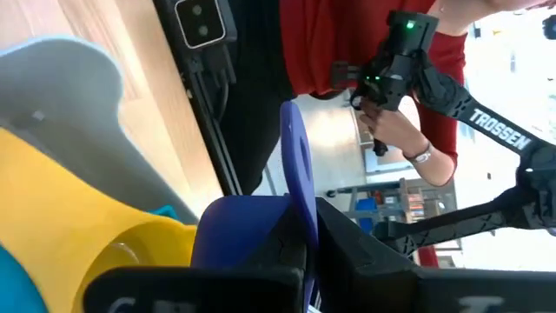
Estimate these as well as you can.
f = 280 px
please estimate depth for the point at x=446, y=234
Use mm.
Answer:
515 mm
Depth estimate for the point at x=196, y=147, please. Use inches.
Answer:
11.2 in
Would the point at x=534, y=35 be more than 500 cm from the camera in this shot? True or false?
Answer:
false
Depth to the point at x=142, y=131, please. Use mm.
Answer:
225 mm
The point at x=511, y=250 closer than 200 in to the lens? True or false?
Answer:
true
